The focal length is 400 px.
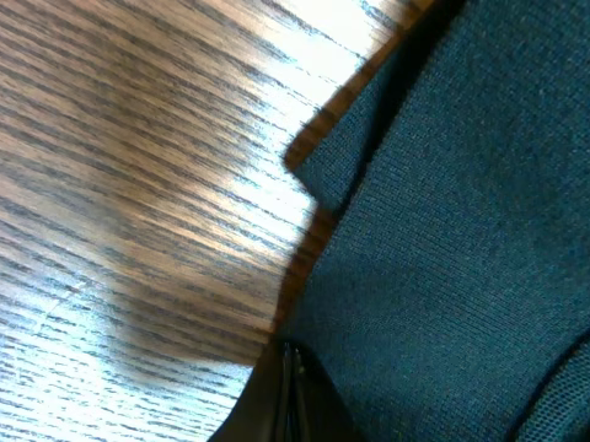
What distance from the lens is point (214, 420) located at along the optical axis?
4.01 inches

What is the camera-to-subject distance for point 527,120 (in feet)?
0.263

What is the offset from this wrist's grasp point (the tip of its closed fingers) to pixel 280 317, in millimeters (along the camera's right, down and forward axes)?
(-2, -10, 2)

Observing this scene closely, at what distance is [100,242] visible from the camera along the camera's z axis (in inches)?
3.34

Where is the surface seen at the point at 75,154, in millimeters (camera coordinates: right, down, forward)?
(-44, -13, 79)

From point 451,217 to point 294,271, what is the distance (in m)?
0.038

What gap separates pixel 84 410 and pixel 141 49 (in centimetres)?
8.3

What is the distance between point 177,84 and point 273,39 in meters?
0.021

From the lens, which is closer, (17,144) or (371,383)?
(17,144)

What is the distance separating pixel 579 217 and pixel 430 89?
0.045 metres

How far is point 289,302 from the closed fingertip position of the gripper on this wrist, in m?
0.014

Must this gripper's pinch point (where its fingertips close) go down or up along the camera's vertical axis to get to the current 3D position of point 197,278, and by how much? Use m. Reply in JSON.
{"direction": "up", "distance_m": 0.021}

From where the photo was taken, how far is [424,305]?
0.095 m

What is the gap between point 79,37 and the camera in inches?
2.91

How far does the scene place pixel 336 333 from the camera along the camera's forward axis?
95 millimetres

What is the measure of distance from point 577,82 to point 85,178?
99 mm

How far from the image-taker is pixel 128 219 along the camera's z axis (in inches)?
3.33

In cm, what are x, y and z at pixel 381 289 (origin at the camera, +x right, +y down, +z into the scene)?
(2.0, 1.6, 9.2)

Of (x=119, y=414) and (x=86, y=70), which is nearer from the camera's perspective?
(x=86, y=70)

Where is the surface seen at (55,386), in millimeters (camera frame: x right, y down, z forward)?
(-55, 38, 91)

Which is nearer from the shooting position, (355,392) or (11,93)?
(11,93)

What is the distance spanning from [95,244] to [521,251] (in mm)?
95

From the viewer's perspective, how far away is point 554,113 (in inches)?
3.12

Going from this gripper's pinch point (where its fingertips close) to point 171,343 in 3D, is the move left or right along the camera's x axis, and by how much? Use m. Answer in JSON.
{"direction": "left", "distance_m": 0.028}

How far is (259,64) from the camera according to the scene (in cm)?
8.1
